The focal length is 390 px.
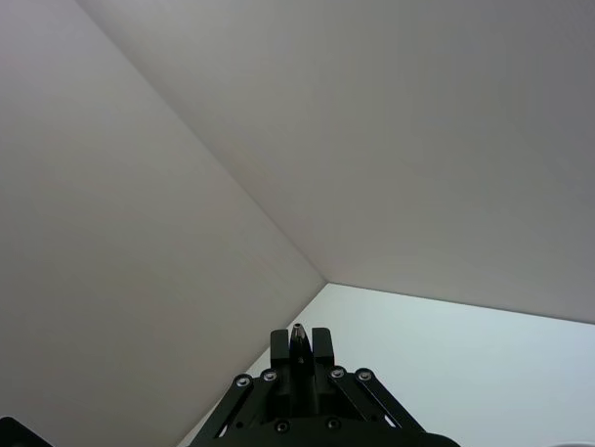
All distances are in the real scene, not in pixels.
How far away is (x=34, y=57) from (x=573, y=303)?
991 millimetres

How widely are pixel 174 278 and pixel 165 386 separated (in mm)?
229

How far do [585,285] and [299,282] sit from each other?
64.4 cm

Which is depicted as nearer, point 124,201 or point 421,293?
point 421,293

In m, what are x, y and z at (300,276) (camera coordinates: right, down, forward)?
(0.007, 0.128, 0.935)

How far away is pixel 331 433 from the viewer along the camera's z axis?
0.344ft

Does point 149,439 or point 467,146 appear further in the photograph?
point 149,439

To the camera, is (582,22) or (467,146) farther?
(467,146)

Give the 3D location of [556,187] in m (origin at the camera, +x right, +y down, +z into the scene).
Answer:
(0.195, -0.027, 0.291)

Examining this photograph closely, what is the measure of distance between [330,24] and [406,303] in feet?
1.48

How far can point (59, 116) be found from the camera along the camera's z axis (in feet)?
2.54

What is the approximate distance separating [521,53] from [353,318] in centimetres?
56.3

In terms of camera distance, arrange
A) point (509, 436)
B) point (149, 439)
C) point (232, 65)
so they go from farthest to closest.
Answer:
point (149, 439)
point (232, 65)
point (509, 436)

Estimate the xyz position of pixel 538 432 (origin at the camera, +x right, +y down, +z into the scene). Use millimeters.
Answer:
(214, 185, 340)

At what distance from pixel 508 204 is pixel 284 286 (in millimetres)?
642

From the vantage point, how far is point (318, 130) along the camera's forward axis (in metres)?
0.46

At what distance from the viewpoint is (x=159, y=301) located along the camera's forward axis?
813 mm

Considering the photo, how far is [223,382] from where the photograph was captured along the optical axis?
85.0 centimetres

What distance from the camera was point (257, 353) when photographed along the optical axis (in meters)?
0.88

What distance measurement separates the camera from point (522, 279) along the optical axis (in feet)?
1.32

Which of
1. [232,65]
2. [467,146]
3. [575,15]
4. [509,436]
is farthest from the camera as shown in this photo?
[232,65]

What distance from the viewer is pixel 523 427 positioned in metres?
0.35

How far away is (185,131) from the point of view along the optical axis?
34.15 inches
